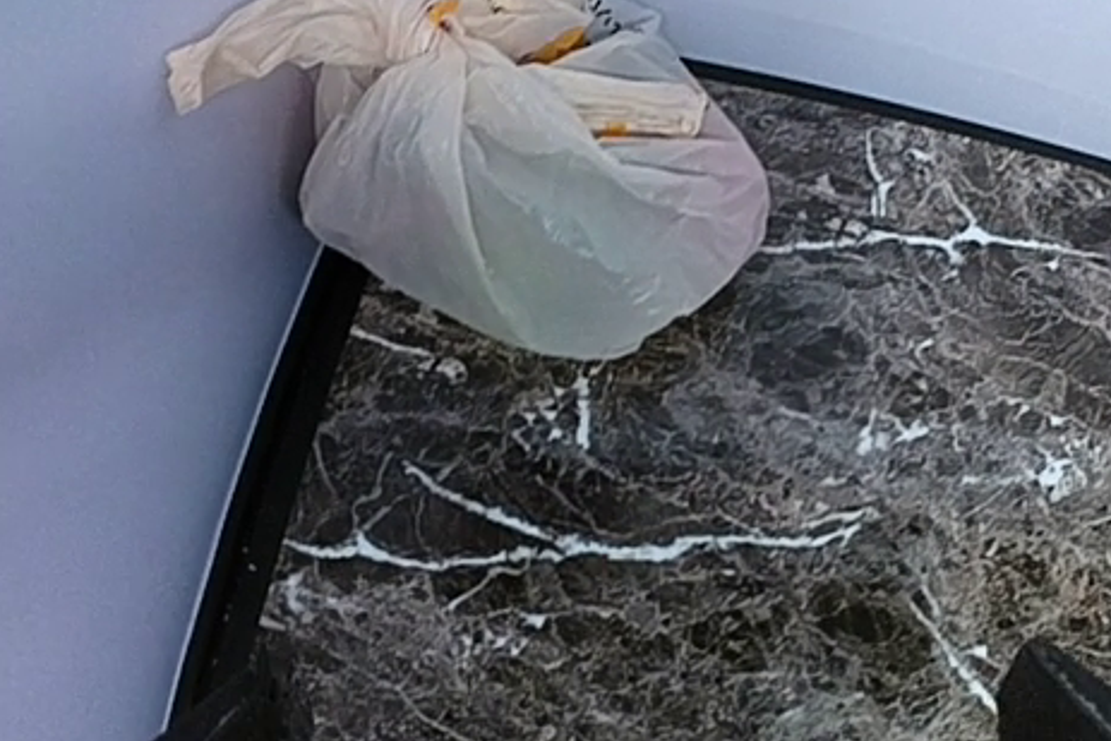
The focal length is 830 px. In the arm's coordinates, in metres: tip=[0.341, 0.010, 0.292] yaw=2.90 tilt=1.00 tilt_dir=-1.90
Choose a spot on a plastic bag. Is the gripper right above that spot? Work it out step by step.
Plastic bag: at (524, 164)
Spot straight below the gripper: (574, 732)
Error right in the image ≈ -0.032 m
Error up in the image ≈ 0.222 m
Image right, in the arm's axes = (cos(yaw), sin(yaw)) = (cos(2.90), sin(2.90)) = (-0.971, 0.239)
Image up, in the arm's axes = (-sin(yaw), cos(yaw)) = (-0.239, -0.971)
Move = error right · image right + error up · image up = -0.032 · (-0.971, 0.239) + 0.222 · (-0.239, -0.971) = (-0.022, -0.223) m
New position = tip + move = (0.341, 0.010) + (-0.022, -0.223) = (0.319, -0.213) m
Length of the move = √((-0.022)² + (-0.223)²) = 0.224 m
Lined up (within 0.02 m)? 0.224 ≥ 0.02, so no
